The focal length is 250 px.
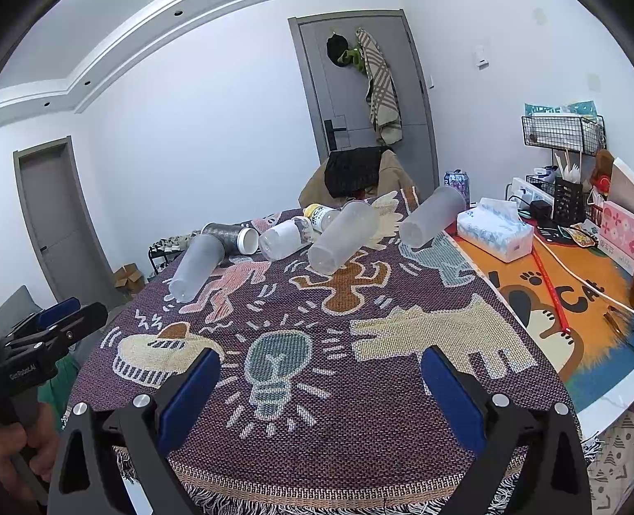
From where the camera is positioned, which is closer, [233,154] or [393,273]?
[393,273]

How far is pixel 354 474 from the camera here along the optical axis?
13.5cm

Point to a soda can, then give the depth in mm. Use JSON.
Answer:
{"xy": [457, 185], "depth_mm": 517}

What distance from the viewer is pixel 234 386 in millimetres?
238

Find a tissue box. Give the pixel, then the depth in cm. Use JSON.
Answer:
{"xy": [496, 236], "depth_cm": 34.7}

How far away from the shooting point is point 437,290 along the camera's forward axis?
0.316 m

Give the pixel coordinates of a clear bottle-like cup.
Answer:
(282, 240)

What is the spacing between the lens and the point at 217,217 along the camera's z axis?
202.1cm

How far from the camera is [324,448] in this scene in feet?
0.530

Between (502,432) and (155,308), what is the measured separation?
21.21 inches

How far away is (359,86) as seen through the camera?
152.8 centimetres

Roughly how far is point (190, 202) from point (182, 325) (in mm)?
1921

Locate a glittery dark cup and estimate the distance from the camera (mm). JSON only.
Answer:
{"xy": [229, 236], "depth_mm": 558}

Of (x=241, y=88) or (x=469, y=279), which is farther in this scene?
(x=241, y=88)

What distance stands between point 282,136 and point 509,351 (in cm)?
189.3

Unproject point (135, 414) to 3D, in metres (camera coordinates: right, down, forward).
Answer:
(-0.057, 0.048, 0.052)

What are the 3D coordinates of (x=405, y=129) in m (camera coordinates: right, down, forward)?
(0.652, -0.967, 1.631)

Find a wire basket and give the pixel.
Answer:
(562,131)

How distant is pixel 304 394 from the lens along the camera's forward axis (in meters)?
0.217

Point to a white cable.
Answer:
[574, 273]

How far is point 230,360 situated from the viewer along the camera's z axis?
0.275 m

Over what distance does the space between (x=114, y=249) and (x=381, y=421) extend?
3101 millimetres
